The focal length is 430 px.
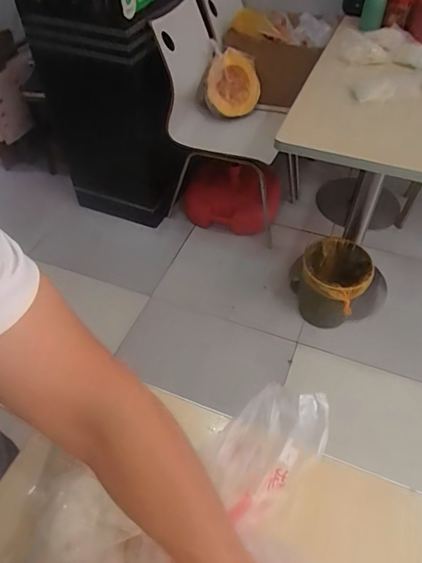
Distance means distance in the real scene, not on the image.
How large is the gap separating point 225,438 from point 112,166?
1.464 m

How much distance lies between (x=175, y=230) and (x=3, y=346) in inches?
67.33

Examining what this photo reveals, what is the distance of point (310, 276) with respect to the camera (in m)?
1.441

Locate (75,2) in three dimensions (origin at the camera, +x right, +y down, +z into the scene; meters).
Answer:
(-0.414, -0.853, 1.345)

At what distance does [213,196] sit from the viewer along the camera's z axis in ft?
6.107

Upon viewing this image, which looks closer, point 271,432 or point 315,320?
point 271,432

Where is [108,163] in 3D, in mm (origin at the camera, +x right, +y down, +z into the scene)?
(-423, -487, 1788)

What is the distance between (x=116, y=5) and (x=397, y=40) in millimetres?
870

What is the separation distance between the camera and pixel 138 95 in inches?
56.72

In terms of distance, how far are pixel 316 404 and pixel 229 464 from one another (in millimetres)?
140

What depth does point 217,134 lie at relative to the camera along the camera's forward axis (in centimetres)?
170.5

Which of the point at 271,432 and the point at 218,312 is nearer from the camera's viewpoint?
the point at 271,432

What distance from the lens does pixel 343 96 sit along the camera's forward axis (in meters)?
1.424

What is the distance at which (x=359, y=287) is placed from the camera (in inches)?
54.89

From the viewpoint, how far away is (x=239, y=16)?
64.99 inches

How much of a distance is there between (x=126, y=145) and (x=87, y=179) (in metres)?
0.332

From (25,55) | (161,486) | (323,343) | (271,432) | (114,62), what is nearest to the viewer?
(161,486)

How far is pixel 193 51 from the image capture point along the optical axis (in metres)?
1.616

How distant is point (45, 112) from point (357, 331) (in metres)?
1.561

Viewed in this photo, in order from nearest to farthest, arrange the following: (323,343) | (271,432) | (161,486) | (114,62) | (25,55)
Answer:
(161,486)
(271,432)
(114,62)
(323,343)
(25,55)

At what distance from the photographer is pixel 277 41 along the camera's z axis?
1618mm

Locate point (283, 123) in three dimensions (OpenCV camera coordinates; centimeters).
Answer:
(29.4, -63.7, 173.7)

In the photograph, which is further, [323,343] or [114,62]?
[323,343]
